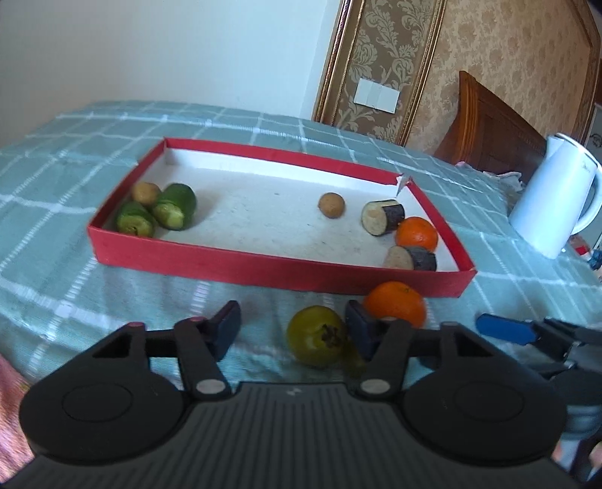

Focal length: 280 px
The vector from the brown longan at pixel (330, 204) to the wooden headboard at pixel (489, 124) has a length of 121.2 centimeters.
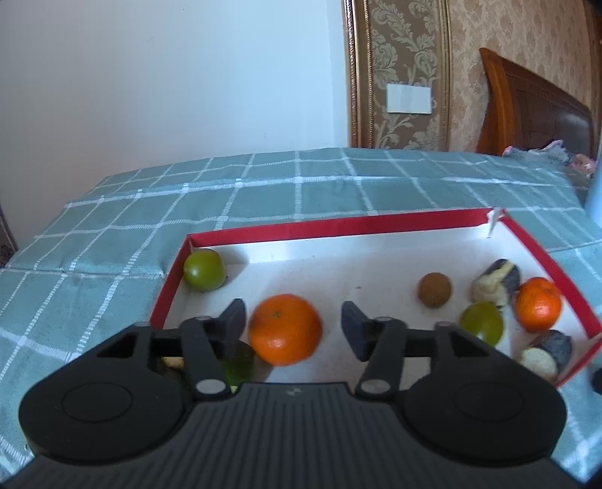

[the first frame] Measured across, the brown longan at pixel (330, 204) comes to 2.8 centimeters.
